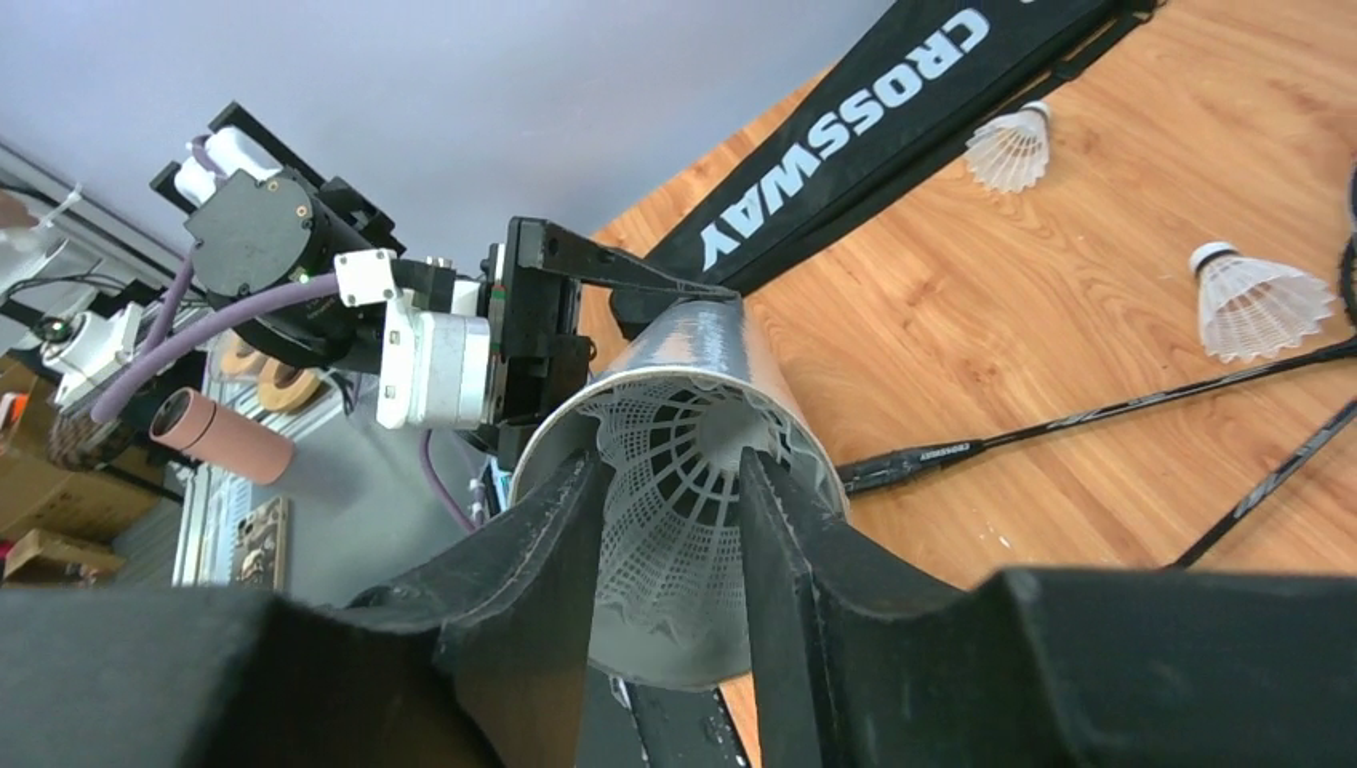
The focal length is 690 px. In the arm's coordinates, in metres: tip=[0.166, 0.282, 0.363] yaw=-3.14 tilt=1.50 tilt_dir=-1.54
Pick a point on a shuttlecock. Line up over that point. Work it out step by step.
Shuttlecock: pixel (1264, 303)
Spot straight below the gripper: (718, 531)
Gap right in the image ≈ 0.244 m
Gap up in the image ≈ 0.193 m
Image right, in the arm's axes = (cos(yaw), sin(yaw)) = (cos(-3.14), sin(-3.14)) = (-1.000, -0.002)
Image up, in the arm's axes = (-sin(yaw), cos(yaw)) = (0.002, -1.000)
Move = gap right × image right + gap up × image up = 0.244 × (-1.000, -0.002) + 0.193 × (0.002, -1.000) = (-0.244, -0.193) m
Goal = tip + move = (0.166, 0.282) + (-0.244, -0.193) = (-0.078, 0.089) m
Length of the move = √((-0.244)² + (-0.193)²) = 0.311 m
Lined up before the move (within 0.02 m)? 0.311 ≥ 0.02, so no
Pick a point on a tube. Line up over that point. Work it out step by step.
Tube: pixel (290, 295)
Spot straight below the gripper: (718, 531)
Gap right in the image ≈ -0.153 m
Gap up in the image ≈ 0.106 m
Image right, in the arm's axes = (cos(yaw), sin(yaw)) = (cos(-3.14), sin(-3.14)) = (-1.000, -0.002)
Image up, in the arm's axes = (-sin(yaw), cos(yaw)) = (0.002, -1.000)
Move = gap right × image right + gap up × image up = -0.153 × (-1.000, -0.002) + 0.106 × (0.002, -1.000) = (0.153, -0.106) m
Goal = tip + move = (0.166, 0.282) + (0.153, -0.106) = (0.319, 0.176) m
Length of the move = √(0.153² + (-0.106)²) = 0.186 m
Lined up before the move (within 0.02 m)? 0.186 ≥ 0.02, so no
